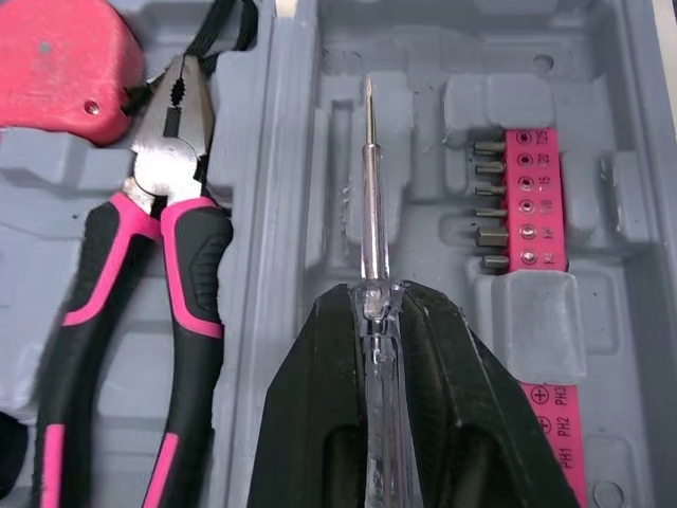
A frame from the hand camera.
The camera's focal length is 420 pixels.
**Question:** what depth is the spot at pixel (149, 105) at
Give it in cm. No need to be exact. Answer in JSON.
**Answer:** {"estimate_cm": 14}

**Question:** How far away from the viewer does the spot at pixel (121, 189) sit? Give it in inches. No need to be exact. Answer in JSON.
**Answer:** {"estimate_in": 5}

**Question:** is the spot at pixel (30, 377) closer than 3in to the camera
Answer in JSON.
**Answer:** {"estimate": false}

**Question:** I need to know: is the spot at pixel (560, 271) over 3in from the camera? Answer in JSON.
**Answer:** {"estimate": true}

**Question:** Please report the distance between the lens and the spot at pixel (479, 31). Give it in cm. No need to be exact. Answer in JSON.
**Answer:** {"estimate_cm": 15}

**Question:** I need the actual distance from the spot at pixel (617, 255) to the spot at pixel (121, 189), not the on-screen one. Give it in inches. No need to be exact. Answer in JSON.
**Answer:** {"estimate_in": 6}

